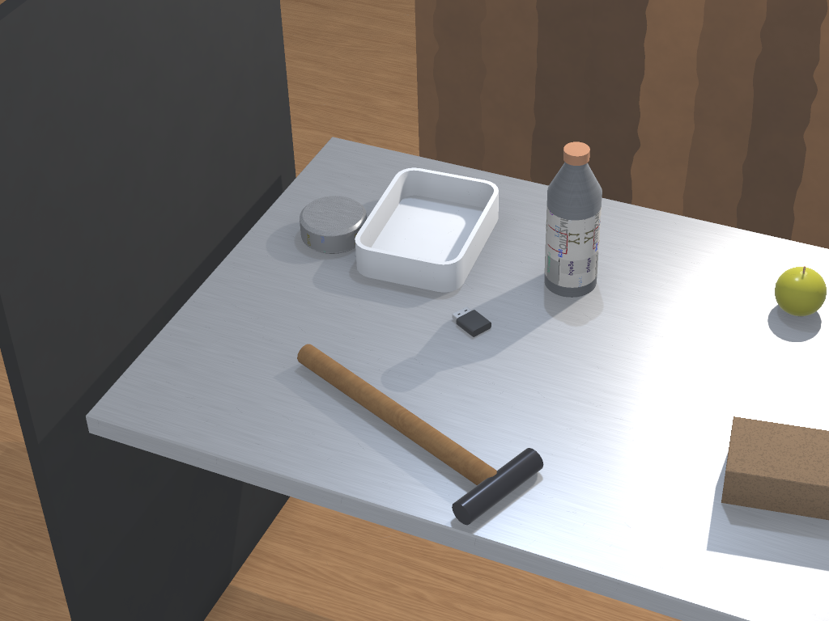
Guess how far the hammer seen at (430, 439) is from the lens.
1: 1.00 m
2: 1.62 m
2: 1.62 m
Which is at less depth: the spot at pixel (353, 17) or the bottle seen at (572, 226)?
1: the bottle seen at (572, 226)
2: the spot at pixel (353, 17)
1: the bottle seen at (572, 226)
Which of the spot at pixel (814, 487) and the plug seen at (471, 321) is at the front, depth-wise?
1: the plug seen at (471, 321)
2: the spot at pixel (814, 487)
2: the spot at pixel (814, 487)
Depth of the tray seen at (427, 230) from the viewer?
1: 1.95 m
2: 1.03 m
1: 1.95 m
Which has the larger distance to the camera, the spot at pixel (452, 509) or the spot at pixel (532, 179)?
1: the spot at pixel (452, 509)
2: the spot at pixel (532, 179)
2: the spot at pixel (532, 179)
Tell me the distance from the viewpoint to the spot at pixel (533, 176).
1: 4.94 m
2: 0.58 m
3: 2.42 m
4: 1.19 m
3: 2.42 m
